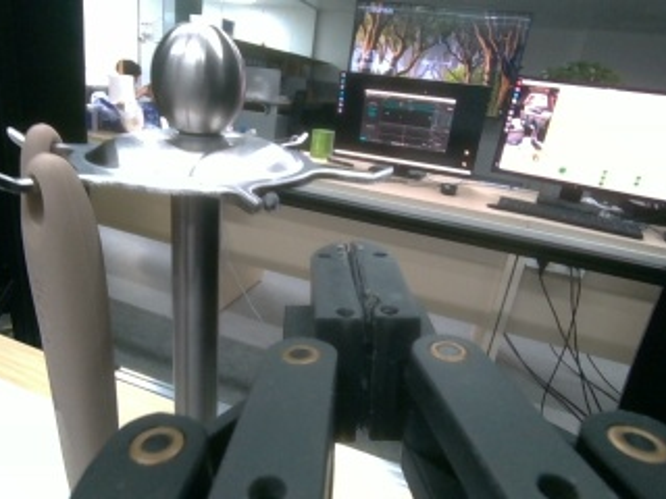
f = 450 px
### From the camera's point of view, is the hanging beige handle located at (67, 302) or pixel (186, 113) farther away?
pixel (186, 113)

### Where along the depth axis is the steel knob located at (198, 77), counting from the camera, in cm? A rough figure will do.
14 cm

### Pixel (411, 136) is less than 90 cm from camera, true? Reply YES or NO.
NO

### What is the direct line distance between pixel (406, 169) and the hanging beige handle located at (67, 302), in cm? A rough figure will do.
189 cm

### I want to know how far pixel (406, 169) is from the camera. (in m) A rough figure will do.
1.94 m

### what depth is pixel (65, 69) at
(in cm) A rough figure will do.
122 cm

